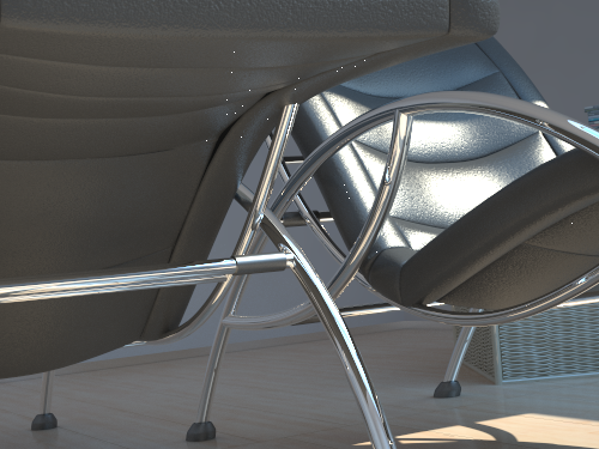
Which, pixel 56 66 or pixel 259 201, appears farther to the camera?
pixel 259 201

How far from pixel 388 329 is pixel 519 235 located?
12.7 feet

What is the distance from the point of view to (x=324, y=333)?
5276mm

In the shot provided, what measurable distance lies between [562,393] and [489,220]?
1313mm

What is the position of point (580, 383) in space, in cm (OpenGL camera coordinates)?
(78, -45, -299)

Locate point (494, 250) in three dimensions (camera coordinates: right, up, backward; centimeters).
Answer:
(31, -4, -171)

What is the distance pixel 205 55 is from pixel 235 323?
1.32 metres

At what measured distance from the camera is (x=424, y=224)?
6.96 feet

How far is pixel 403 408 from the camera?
110 inches

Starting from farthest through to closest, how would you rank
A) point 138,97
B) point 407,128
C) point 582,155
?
1. point 407,128
2. point 582,155
3. point 138,97

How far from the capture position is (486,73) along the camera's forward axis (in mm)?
2538

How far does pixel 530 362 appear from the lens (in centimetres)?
312

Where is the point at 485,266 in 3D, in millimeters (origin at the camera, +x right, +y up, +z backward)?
(308, -71, -1789)

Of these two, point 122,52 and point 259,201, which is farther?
point 259,201

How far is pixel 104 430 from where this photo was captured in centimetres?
283

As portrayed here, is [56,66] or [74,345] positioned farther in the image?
[74,345]

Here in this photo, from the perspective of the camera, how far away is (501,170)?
2335 mm

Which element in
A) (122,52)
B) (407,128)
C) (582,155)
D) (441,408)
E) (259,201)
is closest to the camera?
(122,52)

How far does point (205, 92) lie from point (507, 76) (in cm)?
143

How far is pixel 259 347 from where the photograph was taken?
16.7 ft

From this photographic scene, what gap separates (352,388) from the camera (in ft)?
5.13

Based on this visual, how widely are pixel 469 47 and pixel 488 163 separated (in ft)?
1.27

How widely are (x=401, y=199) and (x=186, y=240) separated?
0.49 meters
